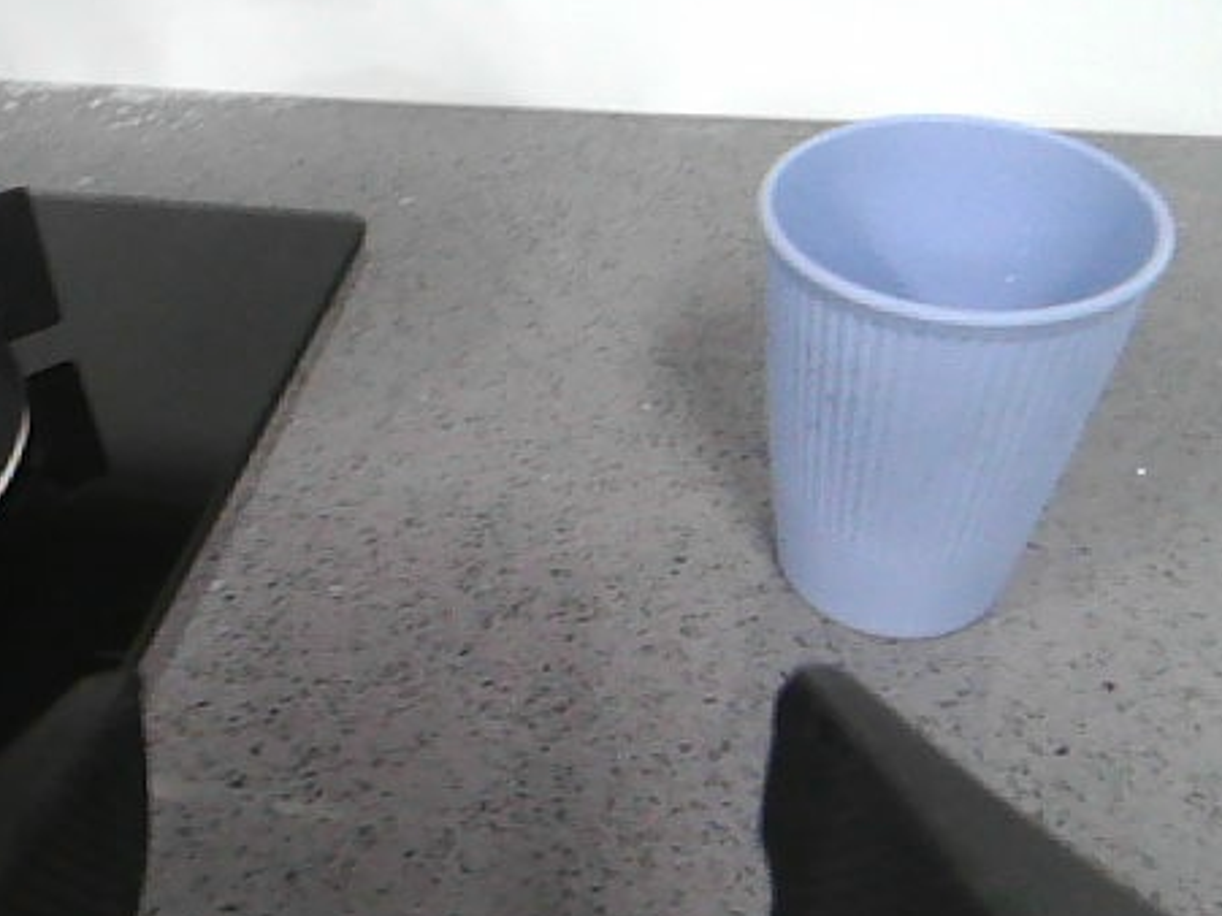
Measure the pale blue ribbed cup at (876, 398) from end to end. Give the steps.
Actual size ≈ 11.7 cm
Opposite edges: (789, 574), (1013, 126)
Size in the image = √((1013 − 789)² + (574 − 126)²) = 501 px
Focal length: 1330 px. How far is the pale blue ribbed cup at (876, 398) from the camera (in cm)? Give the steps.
Distance = focal length × actual size ÷ size in the image = 1330 × 11.7 ÷ 501 = 31.1 cm
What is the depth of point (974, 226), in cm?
31.5
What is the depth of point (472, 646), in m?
0.336
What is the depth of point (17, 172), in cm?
53.3
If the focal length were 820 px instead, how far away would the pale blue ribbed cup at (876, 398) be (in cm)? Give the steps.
Distance = focal length × actual size ÷ size in the image = 820 × 11.7 ÷ 501 = 19.1 cm
